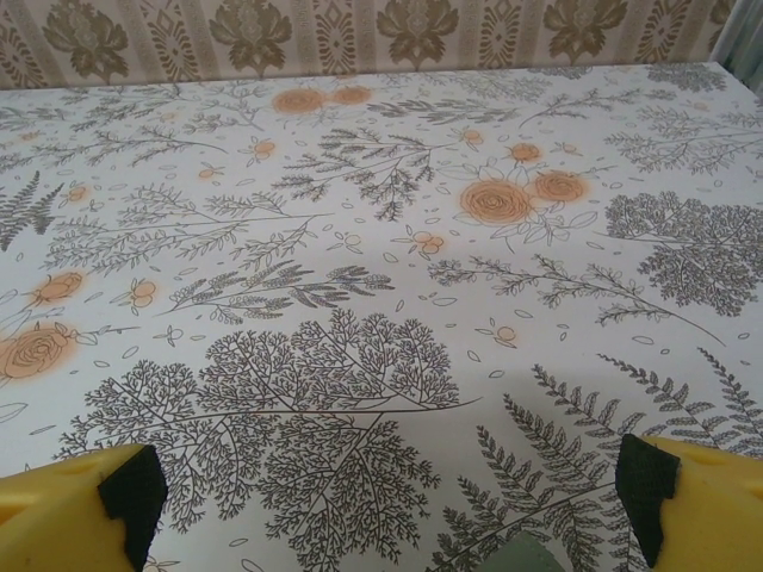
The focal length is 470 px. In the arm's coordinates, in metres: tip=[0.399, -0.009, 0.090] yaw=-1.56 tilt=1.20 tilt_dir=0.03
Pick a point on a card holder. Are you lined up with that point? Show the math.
Card holder: at (526, 555)
Going straight down, the gripper lands at: (398, 559)
Error right in the picture: about 0.040 m
Error up in the picture: about 0.000 m
Picture right, in the arm's axes = (cos(yaw), sin(yaw)) = (cos(-1.56), sin(-1.56)) = (0.011, -1.000)
Picture up, in the arm's axes = (-sin(yaw), cos(yaw)) = (1.000, 0.011)
Move = error right * picture right + error up * picture up = 0.040 * (0.011, -1.000) + 0.000 * (1.000, 0.011) = (0.000, -0.040) m
New position = tip + move = (0.399, -0.009) + (0.000, -0.040) = (0.399, -0.049) m
Length of the move = sqrt(0.000^2 + (-0.040)^2) = 0.040 m
Lined up (within 0.02 m)? 0.040 >= 0.02, so no
